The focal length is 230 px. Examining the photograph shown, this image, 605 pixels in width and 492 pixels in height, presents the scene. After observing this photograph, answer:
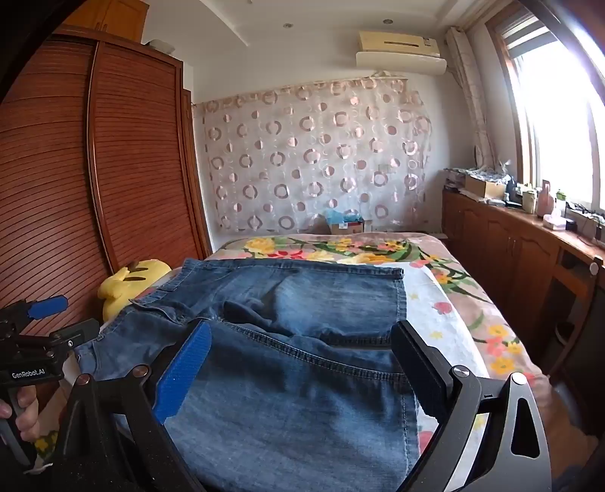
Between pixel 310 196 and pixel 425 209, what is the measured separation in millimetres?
1069

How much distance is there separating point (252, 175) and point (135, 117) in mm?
1364

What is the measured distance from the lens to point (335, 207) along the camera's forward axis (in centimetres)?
211.2

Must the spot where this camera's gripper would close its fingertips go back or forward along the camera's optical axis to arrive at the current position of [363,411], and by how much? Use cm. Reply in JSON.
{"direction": "forward", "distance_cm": 2.8}

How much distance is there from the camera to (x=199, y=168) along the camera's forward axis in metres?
2.21

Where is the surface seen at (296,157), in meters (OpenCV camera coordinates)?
(-0.036, -0.930, 2.021)

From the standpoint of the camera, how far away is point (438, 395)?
6.3 cm

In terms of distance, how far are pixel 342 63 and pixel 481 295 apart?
2233mm

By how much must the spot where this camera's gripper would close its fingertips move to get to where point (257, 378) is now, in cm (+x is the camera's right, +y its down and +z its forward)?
(-4.0, 7.2, 6.5)

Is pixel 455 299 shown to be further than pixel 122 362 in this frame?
Yes

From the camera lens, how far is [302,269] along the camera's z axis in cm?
40.3

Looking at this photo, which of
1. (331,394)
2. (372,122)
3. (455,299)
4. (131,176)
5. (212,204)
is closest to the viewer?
(331,394)

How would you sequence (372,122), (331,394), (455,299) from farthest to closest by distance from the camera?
(372,122), (455,299), (331,394)

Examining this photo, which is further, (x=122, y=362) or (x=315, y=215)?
(x=315, y=215)

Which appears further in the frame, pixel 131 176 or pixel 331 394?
pixel 131 176

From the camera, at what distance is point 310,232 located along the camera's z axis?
2220mm

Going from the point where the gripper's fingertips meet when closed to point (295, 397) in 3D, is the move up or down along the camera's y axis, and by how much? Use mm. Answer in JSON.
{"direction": "down", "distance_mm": 81}

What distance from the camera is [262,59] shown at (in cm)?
170.7

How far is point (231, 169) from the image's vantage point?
215.7cm

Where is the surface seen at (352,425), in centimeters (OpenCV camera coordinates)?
(3.9, 12.7, 14.6)

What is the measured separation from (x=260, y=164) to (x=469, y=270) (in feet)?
6.70

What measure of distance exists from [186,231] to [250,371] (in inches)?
55.03

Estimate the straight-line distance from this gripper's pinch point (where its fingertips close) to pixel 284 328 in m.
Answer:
0.13

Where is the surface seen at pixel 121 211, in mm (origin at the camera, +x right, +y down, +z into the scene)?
(-843, -228, 866)

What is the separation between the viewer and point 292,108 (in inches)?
73.42

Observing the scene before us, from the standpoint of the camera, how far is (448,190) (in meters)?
1.79

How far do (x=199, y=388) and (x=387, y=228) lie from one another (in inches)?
82.35
